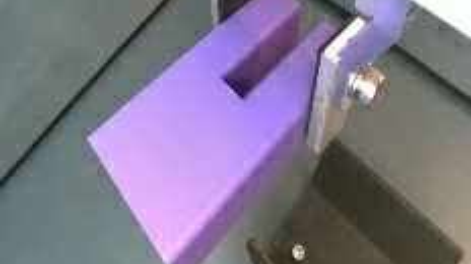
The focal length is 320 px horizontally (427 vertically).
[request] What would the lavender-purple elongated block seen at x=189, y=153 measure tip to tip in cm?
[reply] 10.5 centimeters
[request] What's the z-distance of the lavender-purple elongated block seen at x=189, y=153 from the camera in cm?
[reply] 12.0 centimeters
